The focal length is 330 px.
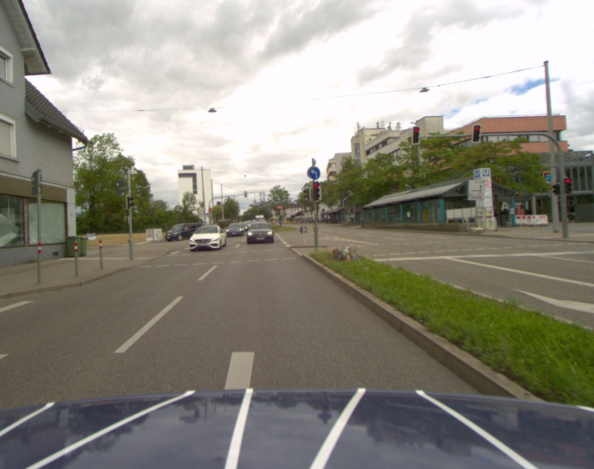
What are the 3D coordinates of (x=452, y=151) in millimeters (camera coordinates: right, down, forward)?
(21864, -12117, 51477)

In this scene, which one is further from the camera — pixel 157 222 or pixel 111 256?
pixel 157 222

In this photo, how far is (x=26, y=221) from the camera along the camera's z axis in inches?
486

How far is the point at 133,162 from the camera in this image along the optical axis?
52.5 metres

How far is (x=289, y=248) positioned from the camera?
1858 centimetres

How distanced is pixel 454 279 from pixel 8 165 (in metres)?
15.8

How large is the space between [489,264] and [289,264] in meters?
6.52

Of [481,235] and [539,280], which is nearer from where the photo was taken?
[539,280]

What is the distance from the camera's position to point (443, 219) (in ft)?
108

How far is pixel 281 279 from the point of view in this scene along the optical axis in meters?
9.51

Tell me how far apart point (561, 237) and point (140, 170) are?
65.6 m

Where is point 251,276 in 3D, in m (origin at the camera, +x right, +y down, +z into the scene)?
(-1.47, 1.26, 10.04)

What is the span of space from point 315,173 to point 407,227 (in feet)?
76.9

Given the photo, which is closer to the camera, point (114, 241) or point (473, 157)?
point (114, 241)

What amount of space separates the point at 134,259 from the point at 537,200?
4559 centimetres

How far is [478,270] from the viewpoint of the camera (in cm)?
1081

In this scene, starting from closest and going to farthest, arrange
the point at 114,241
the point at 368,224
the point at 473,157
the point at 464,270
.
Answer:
the point at 464,270, the point at 114,241, the point at 473,157, the point at 368,224

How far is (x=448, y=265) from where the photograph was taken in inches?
461

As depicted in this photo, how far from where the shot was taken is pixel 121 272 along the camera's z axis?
36.0ft

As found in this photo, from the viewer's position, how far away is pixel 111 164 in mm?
55346

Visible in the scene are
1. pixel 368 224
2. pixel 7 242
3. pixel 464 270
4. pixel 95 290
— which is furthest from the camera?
pixel 368 224

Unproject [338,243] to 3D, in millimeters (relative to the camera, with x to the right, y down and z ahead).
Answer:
(2517, 524, 22435)

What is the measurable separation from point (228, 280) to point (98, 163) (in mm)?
50513
